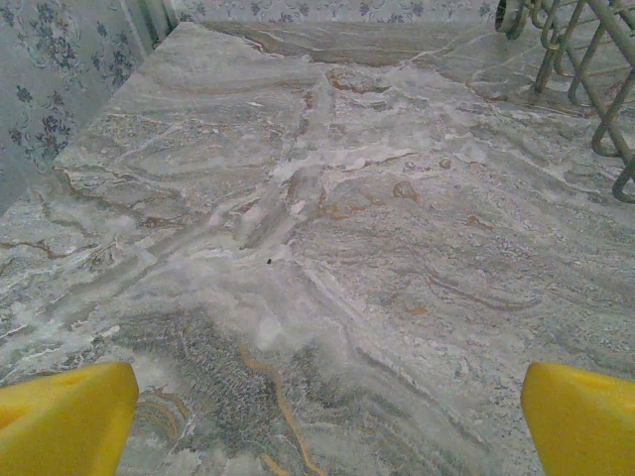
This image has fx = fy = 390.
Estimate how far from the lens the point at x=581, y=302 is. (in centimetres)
16.9 centimetres
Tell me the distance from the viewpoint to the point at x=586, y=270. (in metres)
0.179 metres
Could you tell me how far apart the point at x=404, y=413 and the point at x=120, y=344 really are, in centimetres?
12.5 centimetres
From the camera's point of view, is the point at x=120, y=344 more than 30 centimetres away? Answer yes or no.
no
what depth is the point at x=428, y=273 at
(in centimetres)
18.5 centimetres
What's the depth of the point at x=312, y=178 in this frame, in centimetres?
23.2 centimetres
